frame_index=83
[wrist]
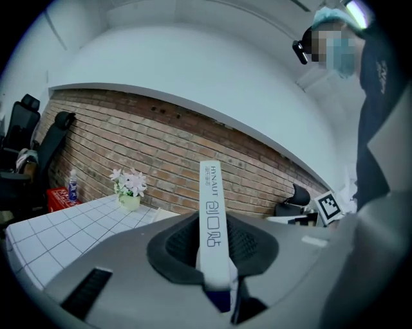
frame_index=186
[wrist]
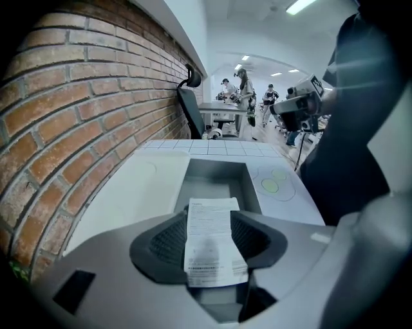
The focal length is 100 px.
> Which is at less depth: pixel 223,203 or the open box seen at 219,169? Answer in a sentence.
Pixel 223,203 is nearer.
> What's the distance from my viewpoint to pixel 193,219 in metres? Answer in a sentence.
Pixel 193,219 sits about 0.14 meters away.
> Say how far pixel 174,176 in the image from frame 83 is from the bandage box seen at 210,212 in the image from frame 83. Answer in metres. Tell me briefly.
Looks like 0.55 meters.
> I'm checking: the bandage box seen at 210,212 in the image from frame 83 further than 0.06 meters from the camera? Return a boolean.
true
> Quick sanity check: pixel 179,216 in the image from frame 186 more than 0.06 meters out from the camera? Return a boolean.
true
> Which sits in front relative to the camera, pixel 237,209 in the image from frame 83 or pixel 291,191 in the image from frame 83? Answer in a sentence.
That's pixel 237,209 in the image from frame 83.
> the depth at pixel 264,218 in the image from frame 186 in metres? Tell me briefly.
Depth: 0.07 meters.
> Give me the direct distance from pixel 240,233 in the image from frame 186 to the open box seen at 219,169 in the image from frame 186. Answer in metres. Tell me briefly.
Around 0.16 meters.
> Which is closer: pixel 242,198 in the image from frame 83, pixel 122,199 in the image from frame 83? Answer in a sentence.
It's pixel 122,199 in the image from frame 83.
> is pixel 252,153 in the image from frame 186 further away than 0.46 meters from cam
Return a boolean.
false
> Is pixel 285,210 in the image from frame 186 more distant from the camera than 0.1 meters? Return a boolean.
true
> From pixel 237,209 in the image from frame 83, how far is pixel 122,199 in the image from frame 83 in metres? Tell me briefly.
Roughly 0.72 meters.
